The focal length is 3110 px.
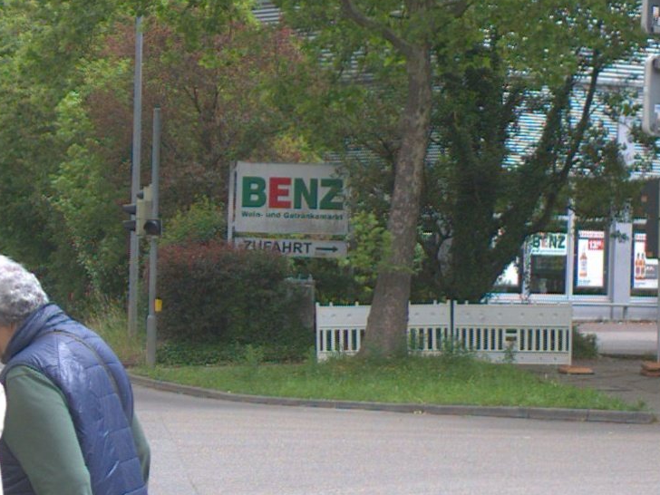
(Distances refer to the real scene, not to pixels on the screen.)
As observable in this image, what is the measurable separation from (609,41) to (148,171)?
17.3 m

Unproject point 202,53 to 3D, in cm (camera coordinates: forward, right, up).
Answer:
(5109, -210, 317)

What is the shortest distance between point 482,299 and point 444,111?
3.87m

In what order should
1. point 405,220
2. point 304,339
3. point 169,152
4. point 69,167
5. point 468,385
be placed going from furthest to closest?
point 69,167 > point 169,152 > point 304,339 > point 405,220 > point 468,385

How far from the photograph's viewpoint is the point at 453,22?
148ft

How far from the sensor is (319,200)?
5537cm

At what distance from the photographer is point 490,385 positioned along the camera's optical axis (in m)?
42.6

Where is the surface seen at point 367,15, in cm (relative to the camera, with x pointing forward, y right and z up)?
(4694, 56, 346)

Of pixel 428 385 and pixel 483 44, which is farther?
pixel 483 44

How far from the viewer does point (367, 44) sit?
46260 millimetres

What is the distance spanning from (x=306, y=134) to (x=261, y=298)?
2967 millimetres

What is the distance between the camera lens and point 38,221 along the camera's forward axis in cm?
7442

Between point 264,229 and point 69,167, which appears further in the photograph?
point 69,167

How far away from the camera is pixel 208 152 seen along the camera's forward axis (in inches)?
2319

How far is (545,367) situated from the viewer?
45.3 m

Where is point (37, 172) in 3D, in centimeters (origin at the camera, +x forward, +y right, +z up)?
(7375, -695, 177)

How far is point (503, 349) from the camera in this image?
49277 mm

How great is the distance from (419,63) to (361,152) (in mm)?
2172

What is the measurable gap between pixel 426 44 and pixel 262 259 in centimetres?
817

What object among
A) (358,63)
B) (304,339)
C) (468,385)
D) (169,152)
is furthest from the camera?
(169,152)

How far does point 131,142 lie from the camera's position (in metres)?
61.4

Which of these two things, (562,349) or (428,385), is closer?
(428,385)

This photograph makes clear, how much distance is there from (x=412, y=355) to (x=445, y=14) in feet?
16.9
